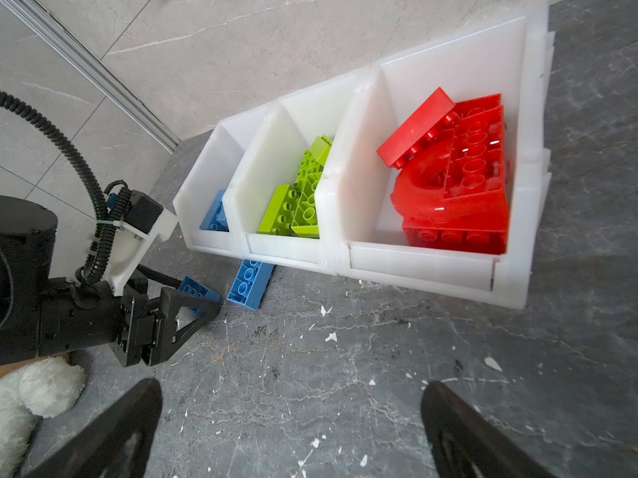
Operator: What's the z-distance of point (588, 80) from the camera? Roughly is fine.
Robot: The distance between the lens and point (588, 80) is 9 in.
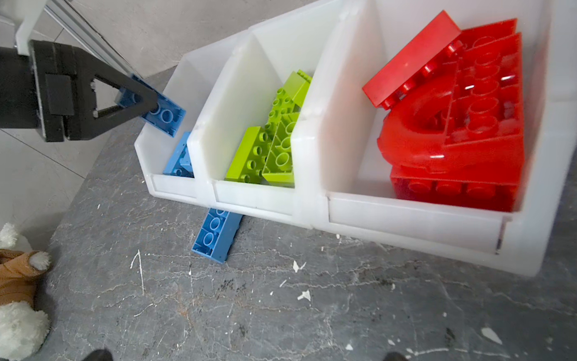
Operator: What's the z-distance of point (283, 282) from the camera? Roughly is fine.
Robot: The distance between the lens and point (283, 282) is 9 in.
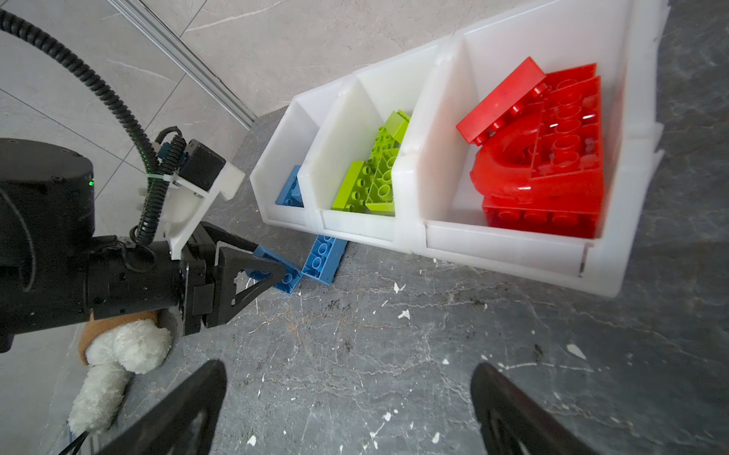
Operator: What's the z-distance of point (323, 242) from the camera? Roughly is fine.
Robot: The distance between the lens and point (323, 242) is 12 in.
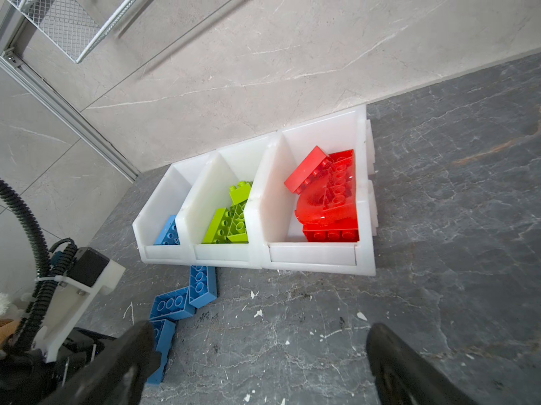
Operator: What's the z-distance of point (435, 25) from the camera? Roughly is fine.
Robot: The distance between the lens and point (435, 25) is 14 in.
